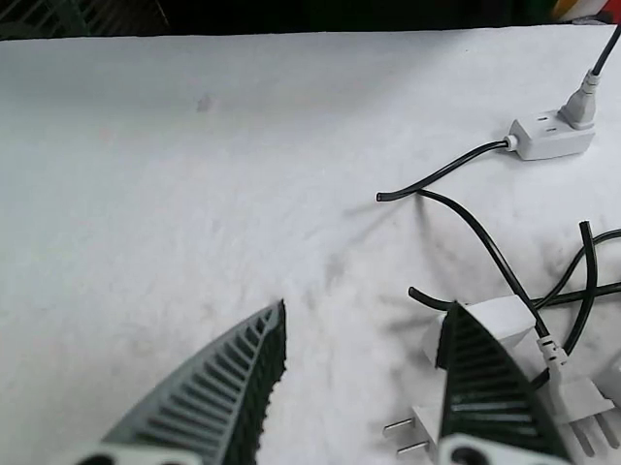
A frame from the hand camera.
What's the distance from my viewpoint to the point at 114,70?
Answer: approximately 33.1 cm
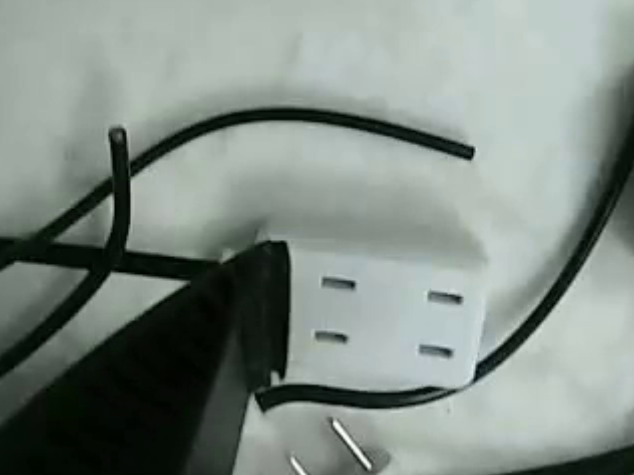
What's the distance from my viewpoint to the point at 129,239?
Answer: approximately 20.7 cm
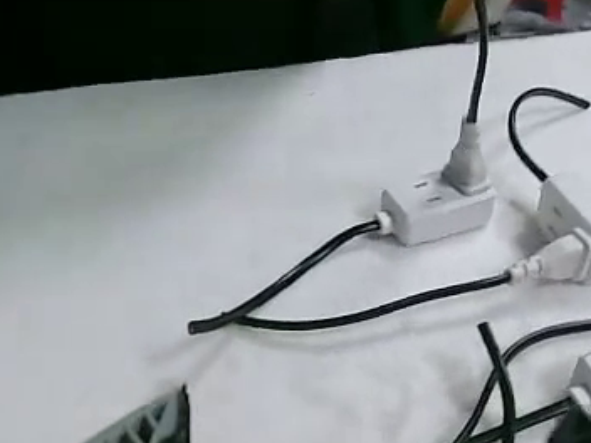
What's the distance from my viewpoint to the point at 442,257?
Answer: approximately 32.9 cm
